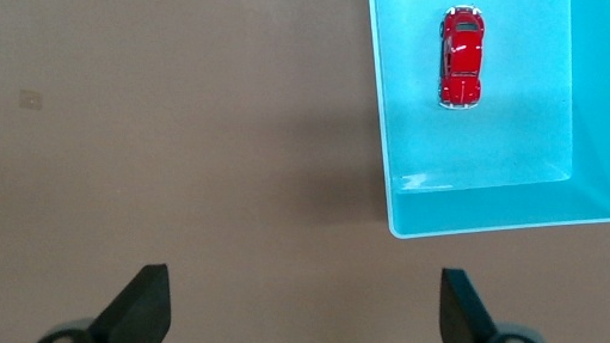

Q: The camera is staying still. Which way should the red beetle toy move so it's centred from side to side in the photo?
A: left
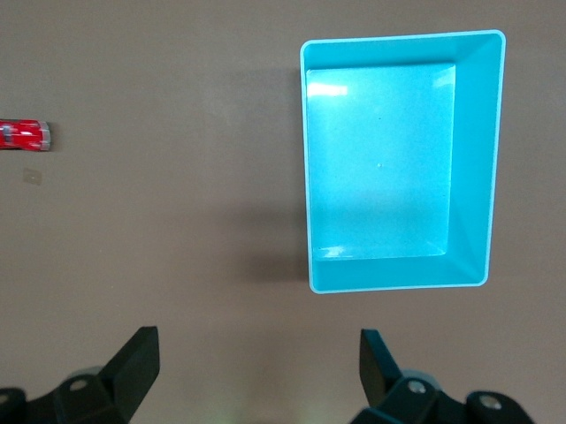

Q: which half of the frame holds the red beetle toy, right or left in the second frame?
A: left
